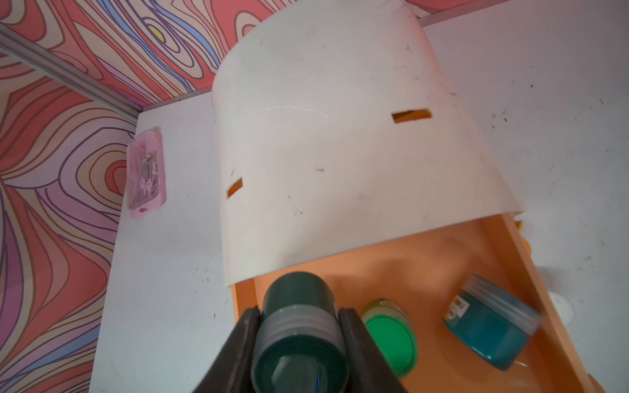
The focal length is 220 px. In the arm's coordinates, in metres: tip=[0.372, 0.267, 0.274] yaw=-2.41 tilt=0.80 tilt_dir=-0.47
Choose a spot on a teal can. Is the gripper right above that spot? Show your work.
Teal can: pixel (490, 320)
Where the gripper would land: (304, 321)
Gap right in the image ≈ 0.084 m
Gap up in the image ≈ -0.003 m
Image right, in the arm's axes = (cos(yaw), sin(yaw)) = (cos(-2.41), sin(-2.41)) = (-0.744, -0.668)
Image up, in the arm's axes = (-sin(yaw), cos(yaw)) = (0.668, -0.744)
Move = gap right × image right + gap up × image up = 0.084 × (-0.744, -0.668) + (-0.003) × (0.668, -0.744) = (-0.065, -0.054) m
Target = tip + move = (0.372, 0.267) + (-0.065, -0.054) = (0.307, 0.213) m
Length of the move = √((-0.065)² + (-0.054)²) = 0.085 m
Lined up (within 0.02 m)? 0.085 ≥ 0.02, so no
